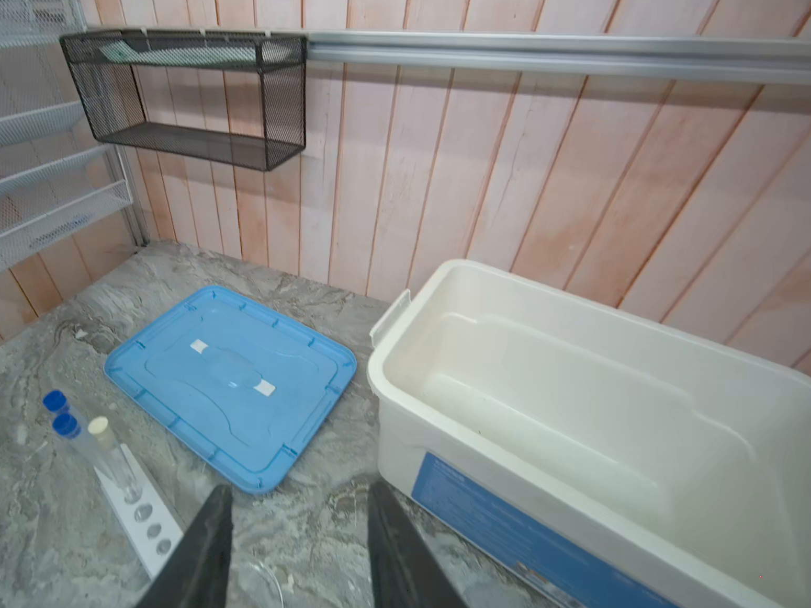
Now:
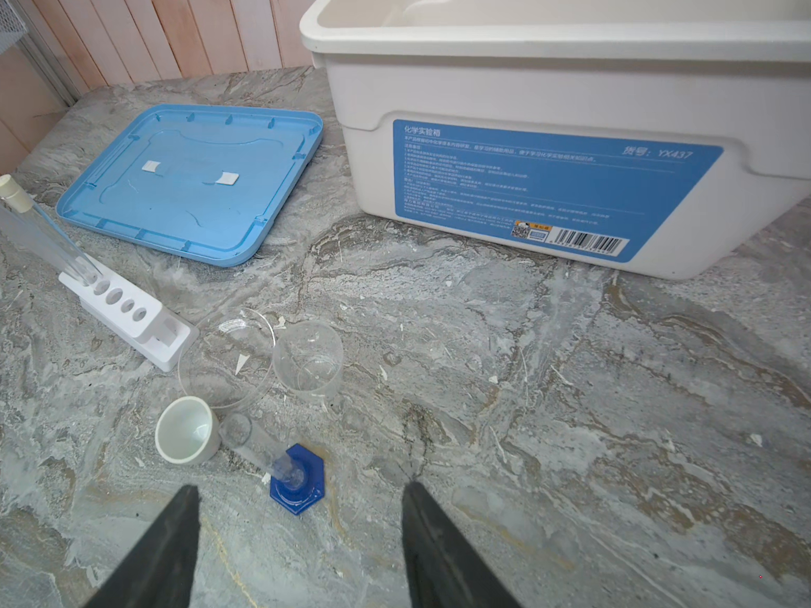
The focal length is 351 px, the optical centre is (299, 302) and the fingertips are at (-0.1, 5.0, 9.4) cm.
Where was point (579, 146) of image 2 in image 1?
[577, 551]
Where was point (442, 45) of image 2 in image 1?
[478, 452]
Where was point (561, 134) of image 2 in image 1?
[563, 536]
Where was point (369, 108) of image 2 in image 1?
[408, 435]
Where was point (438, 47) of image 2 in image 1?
[475, 451]
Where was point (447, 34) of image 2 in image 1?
[482, 445]
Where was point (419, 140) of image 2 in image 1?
[445, 473]
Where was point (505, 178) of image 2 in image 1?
[513, 533]
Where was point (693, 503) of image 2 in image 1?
out of view
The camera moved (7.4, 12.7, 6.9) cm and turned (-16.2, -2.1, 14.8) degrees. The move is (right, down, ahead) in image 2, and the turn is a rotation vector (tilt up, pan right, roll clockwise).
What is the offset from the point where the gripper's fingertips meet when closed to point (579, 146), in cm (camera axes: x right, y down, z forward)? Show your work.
Match in image 1: (577, 551)
Lens distortion: small, but non-square pixels can throw off triangulation
Estimated depth ≈ 21.4 cm
Right of the camera ≈ 17.2 cm
Down from the camera ≈ -9.0 cm
From the fingertips = (right, down, depth) - fingertips = (17.2, -9.0, 21.4) - (-0.1, 5.0, 9.4) = (17.3, -14.0, 12.0) cm
Between the fingers? no
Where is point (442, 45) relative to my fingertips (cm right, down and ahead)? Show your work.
Match in image 1: (478, 452)
Lens distortion: small, but non-square pixels can throw off triangulation
Estimated depth ≈ 19.6 cm
Right of the camera ≈ 8.1 cm
Down from the camera ≈ -13.5 cm
From the fingertips = (right, down, depth) - fingertips = (8.1, -13.5, 19.6) - (-0.1, 5.0, 9.4) = (8.2, -18.5, 10.2) cm
Between the fingers? no
